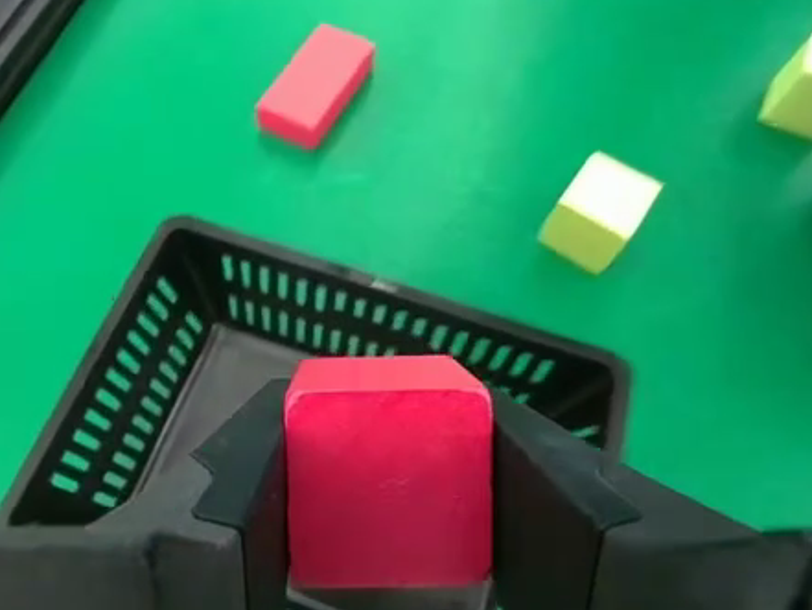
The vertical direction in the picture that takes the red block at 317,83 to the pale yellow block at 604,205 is down.
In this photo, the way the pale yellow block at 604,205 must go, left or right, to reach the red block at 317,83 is left.
